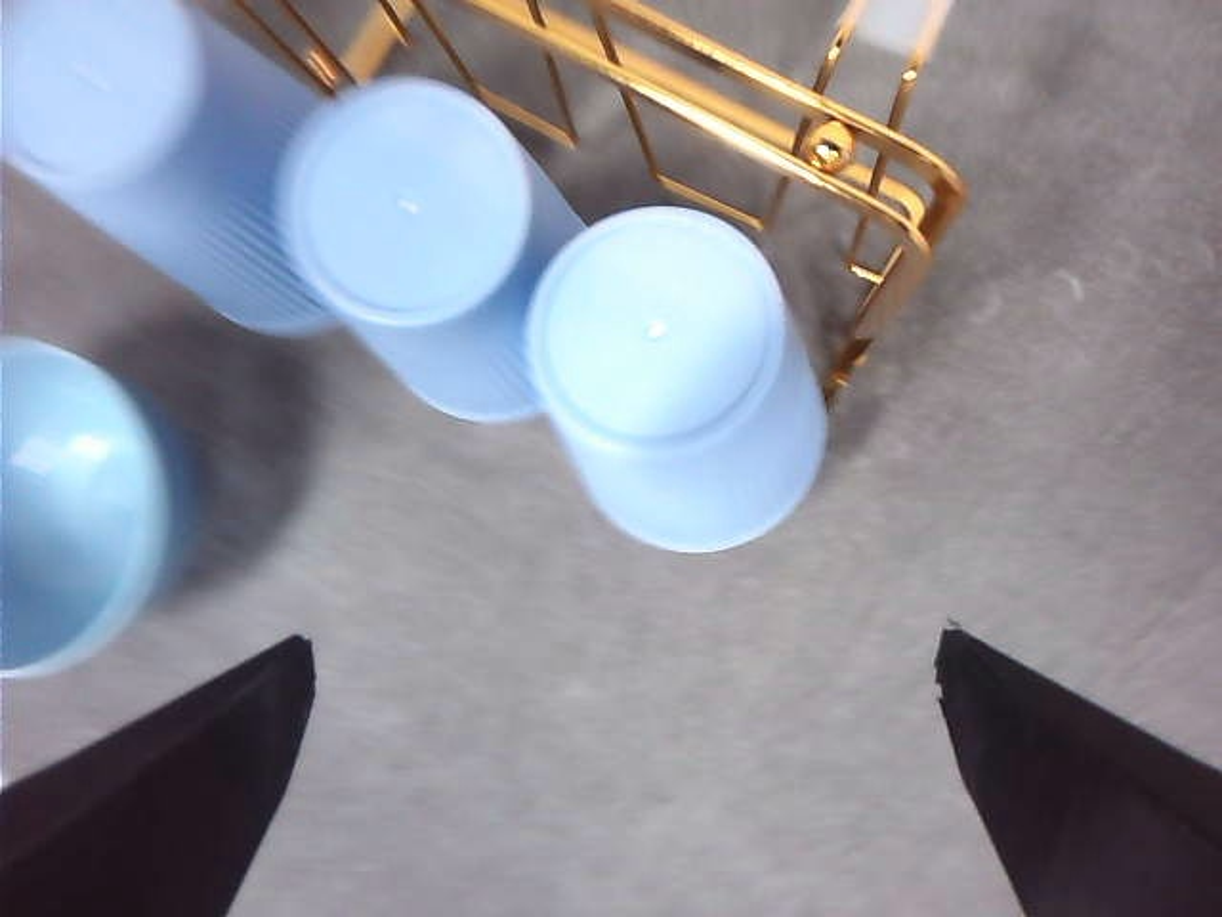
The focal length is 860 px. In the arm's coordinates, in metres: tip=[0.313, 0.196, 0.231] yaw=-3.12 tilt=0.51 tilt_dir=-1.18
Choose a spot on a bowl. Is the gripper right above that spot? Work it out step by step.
Bowl: pixel (67, 507)
Where the gripper would land: (734, 589)
Gap right in the picture ≈ -0.271 m
Gap up in the picture ≈ 0.030 m
Picture right, in the arm's axes = (cos(yaw), sin(yaw)) = (cos(-3.12), sin(-3.12)) = (-1.000, -0.022)
Picture up, in the arm's axes = (-sin(yaw), cos(yaw)) = (0.022, -1.000)
Move = gap right × picture right + gap up × picture up = -0.271 × (-1.000, -0.022) + 0.030 × (0.022, -1.000) = (0.272, -0.024) m
Target = tip + move = (0.313, 0.196) + (0.272, -0.024) = (0.585, 0.172) m
Length of the move = √(0.272² + (-0.024)²) = 0.273 m
Lined up (within 0.02 m)? 0.273 ≥ 0.02, so no
